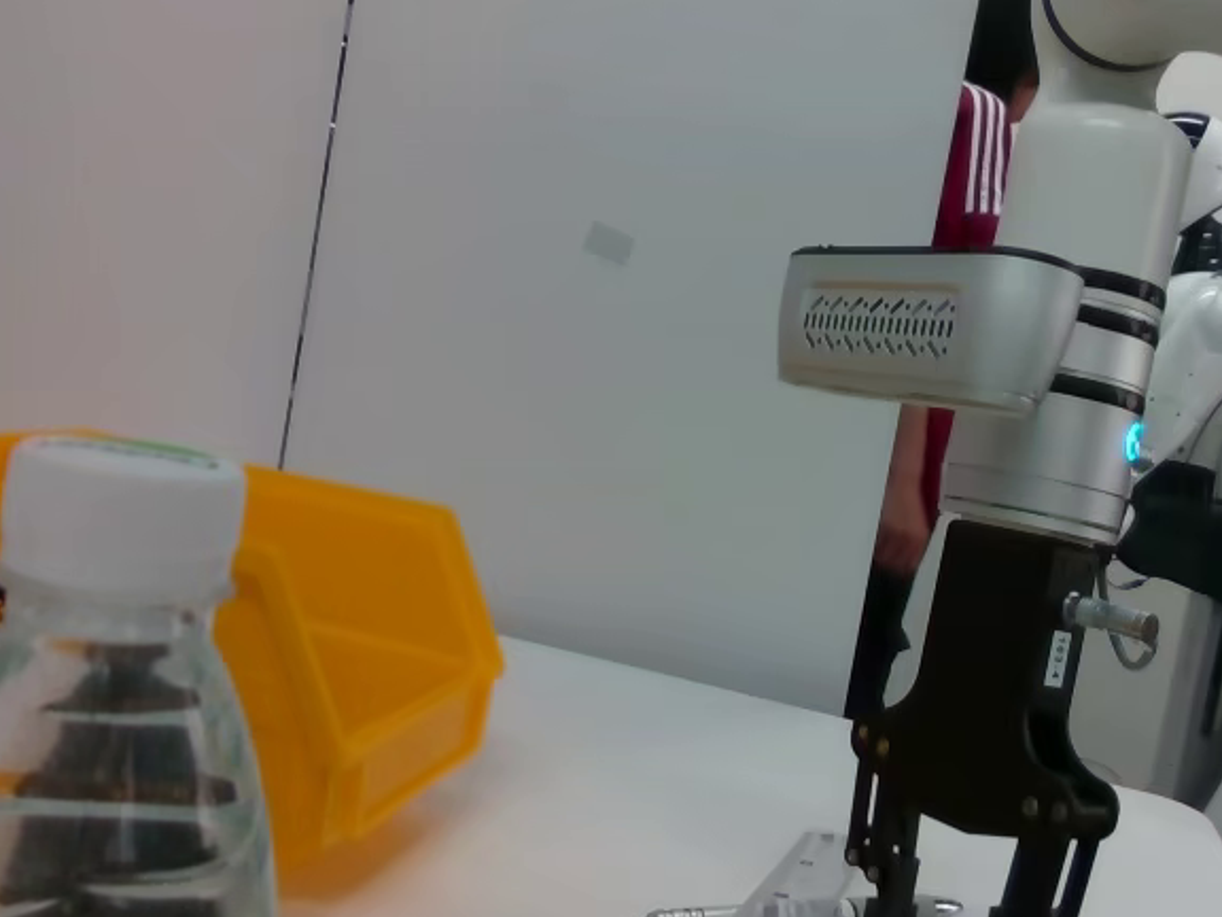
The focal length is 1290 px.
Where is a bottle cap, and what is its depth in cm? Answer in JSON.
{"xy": [105, 518], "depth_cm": 17.4}
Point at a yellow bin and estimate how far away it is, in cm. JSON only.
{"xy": [355, 635], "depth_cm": 54.2}
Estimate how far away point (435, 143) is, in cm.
84.6
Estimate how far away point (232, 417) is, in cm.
81.6
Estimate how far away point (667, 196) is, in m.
0.824
